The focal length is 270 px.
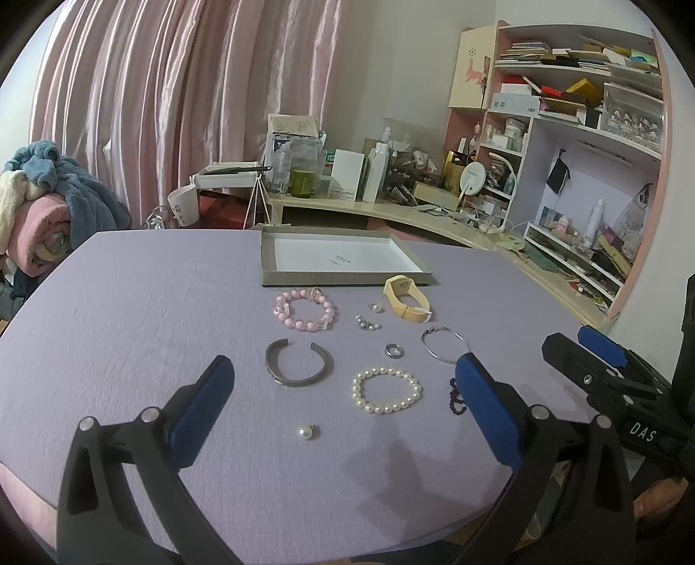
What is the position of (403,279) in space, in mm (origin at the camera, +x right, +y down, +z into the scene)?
(88, -7, 408)

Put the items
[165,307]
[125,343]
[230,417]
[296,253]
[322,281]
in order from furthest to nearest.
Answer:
[296,253]
[322,281]
[165,307]
[125,343]
[230,417]

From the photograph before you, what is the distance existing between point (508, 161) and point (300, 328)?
117.2 cm

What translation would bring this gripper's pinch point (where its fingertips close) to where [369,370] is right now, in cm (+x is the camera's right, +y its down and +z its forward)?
(2.5, 5.9, 15.0)

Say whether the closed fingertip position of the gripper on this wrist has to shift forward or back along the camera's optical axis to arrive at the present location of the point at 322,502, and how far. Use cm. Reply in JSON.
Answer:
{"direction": "forward", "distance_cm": 2.4}

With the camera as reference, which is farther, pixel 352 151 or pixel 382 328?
pixel 352 151

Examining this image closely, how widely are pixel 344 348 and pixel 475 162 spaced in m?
1.149

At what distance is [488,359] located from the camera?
0.327 m

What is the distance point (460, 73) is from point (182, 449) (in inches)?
65.62

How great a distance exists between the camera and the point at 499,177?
3.329 feet

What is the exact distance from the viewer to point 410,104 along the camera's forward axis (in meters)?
1.126

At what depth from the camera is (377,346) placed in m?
0.323

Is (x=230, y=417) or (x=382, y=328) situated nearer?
(x=230, y=417)

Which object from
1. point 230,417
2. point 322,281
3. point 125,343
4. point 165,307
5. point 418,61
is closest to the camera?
point 230,417

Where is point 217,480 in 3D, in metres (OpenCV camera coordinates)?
(-0.101, 0.154, 0.149)

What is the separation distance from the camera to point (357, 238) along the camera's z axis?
594 millimetres

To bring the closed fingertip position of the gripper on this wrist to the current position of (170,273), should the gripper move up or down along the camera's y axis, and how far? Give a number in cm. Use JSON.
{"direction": "up", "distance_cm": 5.3}

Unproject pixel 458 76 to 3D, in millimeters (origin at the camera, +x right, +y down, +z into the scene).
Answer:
(611, -1132, 1032)

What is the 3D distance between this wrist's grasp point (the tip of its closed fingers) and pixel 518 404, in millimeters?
85

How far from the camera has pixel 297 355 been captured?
28.8cm

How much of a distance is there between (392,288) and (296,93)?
107.1 cm

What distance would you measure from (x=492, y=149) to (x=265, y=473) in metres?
1.367

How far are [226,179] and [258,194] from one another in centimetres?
11.2

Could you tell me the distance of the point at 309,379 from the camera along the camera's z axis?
254 millimetres

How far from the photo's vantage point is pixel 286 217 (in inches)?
35.39

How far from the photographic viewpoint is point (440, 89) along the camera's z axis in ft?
3.633

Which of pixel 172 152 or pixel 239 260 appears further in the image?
pixel 172 152
